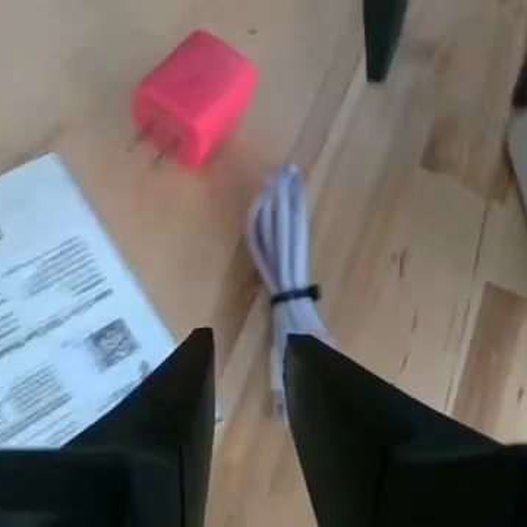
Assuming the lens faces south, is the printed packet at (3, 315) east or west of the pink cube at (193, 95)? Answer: east
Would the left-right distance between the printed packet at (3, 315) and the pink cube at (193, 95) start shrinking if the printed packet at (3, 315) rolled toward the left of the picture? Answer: no
